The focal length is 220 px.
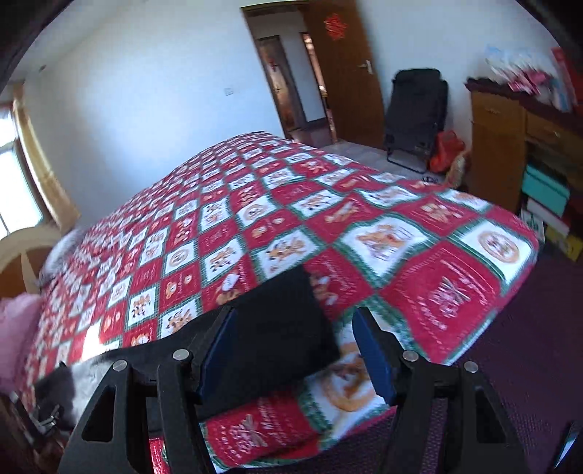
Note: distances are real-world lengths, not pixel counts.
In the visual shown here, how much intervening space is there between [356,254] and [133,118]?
258.4 cm

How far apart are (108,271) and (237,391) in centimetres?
67.0

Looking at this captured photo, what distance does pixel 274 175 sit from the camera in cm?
59.8

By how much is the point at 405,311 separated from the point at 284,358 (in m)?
0.10

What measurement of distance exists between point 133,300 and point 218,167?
2.271ft

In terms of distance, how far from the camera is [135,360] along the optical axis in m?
0.24

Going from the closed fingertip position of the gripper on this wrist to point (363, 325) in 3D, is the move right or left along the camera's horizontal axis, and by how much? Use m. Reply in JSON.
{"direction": "right", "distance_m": 0.032}

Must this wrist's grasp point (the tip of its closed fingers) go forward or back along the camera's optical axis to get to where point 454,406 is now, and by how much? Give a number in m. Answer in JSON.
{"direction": "back", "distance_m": 0.085}

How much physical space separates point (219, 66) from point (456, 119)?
7.495 feet

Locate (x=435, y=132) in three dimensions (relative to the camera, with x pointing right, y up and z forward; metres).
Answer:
(1.089, 0.907, 1.292)

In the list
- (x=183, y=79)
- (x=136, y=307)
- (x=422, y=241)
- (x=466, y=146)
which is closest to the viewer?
(x=422, y=241)

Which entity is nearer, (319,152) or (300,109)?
(319,152)

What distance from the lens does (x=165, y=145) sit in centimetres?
189.8

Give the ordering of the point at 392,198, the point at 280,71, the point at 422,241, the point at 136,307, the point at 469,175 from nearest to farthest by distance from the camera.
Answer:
the point at 422,241, the point at 392,198, the point at 136,307, the point at 469,175, the point at 280,71

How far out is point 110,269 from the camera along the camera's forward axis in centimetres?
53.3

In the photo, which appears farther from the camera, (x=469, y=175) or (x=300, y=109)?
(x=300, y=109)

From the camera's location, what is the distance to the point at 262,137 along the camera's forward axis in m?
1.11

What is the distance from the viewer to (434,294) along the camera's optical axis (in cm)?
14.8

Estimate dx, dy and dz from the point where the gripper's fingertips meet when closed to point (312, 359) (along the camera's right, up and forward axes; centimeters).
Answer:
(1.2, -4.2, 2.0)

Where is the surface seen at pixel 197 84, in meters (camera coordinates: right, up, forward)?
(-0.997, 1.723, 1.676)

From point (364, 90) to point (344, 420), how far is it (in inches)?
102.16

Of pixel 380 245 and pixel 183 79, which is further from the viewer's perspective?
pixel 183 79

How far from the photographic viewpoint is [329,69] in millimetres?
2031

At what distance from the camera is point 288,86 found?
3257mm

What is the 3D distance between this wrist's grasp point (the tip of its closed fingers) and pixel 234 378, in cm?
8.4

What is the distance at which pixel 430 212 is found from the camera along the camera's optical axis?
0.24 metres

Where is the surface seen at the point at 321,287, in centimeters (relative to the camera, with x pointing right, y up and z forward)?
(2.7, -3.5, 21.0)
